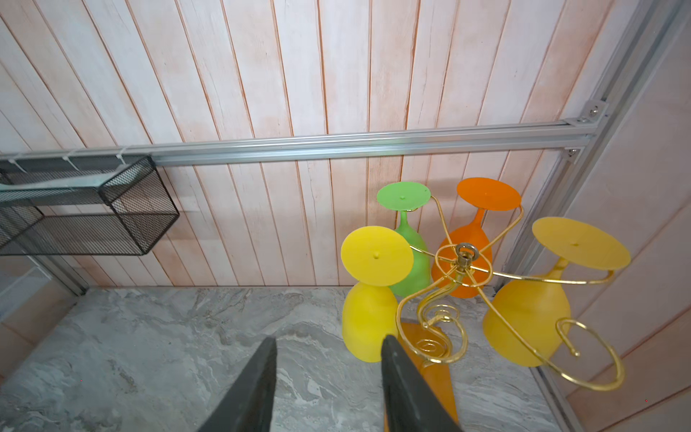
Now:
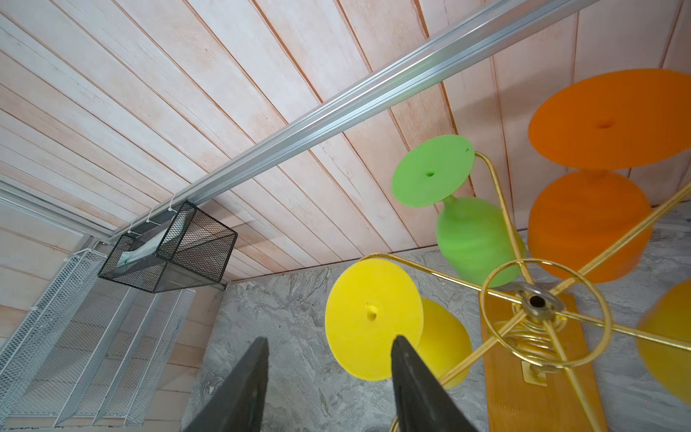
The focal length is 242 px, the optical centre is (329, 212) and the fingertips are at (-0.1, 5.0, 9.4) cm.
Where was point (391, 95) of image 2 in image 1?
[373, 150]
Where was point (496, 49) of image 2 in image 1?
[434, 152]
